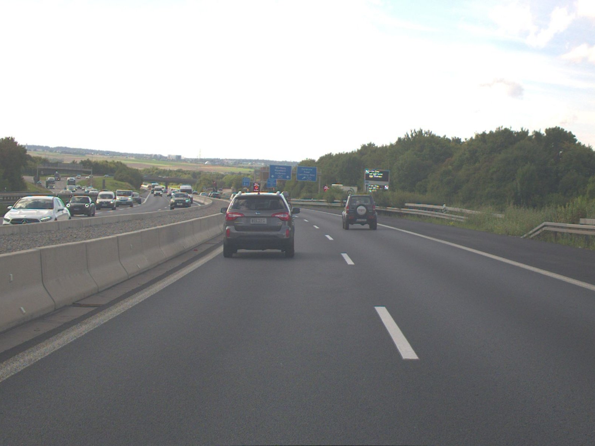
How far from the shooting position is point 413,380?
10.8 metres

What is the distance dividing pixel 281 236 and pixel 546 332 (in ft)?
55.6

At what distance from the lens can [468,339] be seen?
45.8 ft

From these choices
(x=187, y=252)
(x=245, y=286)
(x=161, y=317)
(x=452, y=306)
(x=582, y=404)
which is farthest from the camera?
(x=187, y=252)

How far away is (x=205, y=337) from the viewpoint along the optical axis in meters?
14.1

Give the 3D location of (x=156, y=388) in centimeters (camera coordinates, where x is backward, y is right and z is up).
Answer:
(-1034, -115, -133)

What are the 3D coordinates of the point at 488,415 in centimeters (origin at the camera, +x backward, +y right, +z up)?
(-913, 137, -137)

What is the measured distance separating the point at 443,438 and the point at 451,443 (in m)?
0.22

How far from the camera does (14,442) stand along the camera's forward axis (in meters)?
7.95

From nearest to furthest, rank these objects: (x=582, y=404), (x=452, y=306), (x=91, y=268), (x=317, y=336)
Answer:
1. (x=582, y=404)
2. (x=317, y=336)
3. (x=452, y=306)
4. (x=91, y=268)

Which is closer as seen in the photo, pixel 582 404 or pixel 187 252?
pixel 582 404

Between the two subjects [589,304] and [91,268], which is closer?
[589,304]

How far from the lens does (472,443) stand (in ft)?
26.0

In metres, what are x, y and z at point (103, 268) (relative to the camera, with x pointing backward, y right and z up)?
(-21.67, -3.28, -0.76)

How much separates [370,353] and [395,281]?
11022 mm

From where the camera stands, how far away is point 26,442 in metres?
8.05

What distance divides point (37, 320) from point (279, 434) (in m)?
8.09

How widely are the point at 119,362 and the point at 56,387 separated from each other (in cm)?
159

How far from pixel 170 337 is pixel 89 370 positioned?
102 inches

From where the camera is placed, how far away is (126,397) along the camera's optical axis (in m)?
9.83

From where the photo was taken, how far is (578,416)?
29.8 ft

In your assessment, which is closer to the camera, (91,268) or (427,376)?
(427,376)

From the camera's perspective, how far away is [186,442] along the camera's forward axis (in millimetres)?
7969
